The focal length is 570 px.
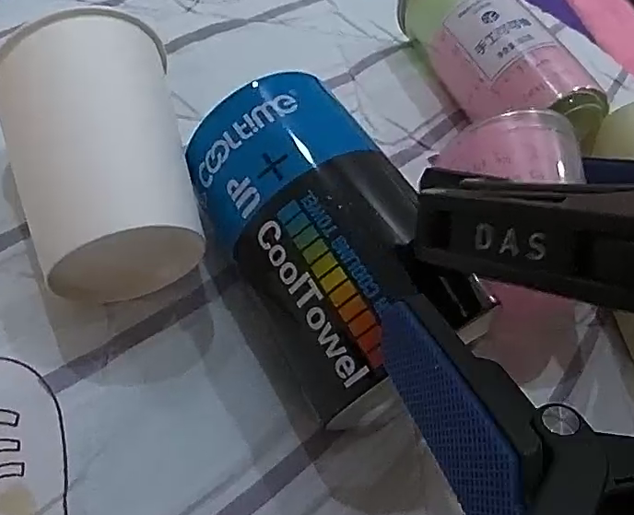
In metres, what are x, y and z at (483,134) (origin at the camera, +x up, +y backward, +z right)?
(0.046, -0.222, 0.070)

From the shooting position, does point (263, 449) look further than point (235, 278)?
No

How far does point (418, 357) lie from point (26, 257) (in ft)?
0.489

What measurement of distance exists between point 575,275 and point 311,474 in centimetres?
10.2

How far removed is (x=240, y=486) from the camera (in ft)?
0.543

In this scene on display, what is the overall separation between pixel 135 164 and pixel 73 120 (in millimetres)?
26

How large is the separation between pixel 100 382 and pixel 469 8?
0.818ft

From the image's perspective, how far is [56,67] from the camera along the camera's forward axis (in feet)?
0.541

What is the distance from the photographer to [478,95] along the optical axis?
271mm

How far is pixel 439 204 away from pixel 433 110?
0.570 ft

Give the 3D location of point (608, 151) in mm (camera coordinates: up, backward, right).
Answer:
(39, -237, 139)

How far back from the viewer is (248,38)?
1.000 ft

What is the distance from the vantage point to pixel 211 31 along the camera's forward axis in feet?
0.982

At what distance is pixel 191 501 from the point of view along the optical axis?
158mm

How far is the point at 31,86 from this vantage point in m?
0.165

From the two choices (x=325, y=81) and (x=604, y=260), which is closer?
(x=604, y=260)

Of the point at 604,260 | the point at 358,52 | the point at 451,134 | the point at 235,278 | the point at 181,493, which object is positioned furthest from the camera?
the point at 358,52

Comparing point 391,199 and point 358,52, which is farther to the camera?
point 358,52

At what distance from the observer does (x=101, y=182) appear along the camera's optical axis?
15.6cm

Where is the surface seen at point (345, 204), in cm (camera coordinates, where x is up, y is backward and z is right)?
(1.6, -17.3, 0.9)

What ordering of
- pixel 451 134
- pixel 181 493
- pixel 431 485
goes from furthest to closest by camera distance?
pixel 451 134
pixel 431 485
pixel 181 493

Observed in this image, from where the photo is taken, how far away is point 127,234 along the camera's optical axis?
0.508ft

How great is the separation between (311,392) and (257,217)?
0.190 feet
